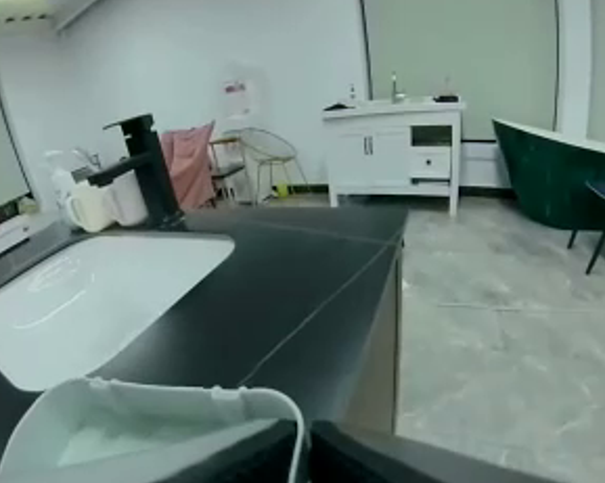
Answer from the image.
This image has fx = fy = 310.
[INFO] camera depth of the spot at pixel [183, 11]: 2842 millimeters
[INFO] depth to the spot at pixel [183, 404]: 120 millimeters
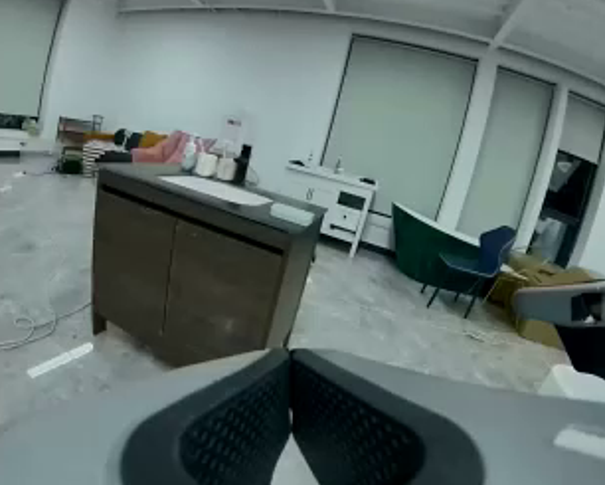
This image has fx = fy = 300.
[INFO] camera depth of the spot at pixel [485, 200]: 3363 millimeters
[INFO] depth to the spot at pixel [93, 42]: 3639 millimeters
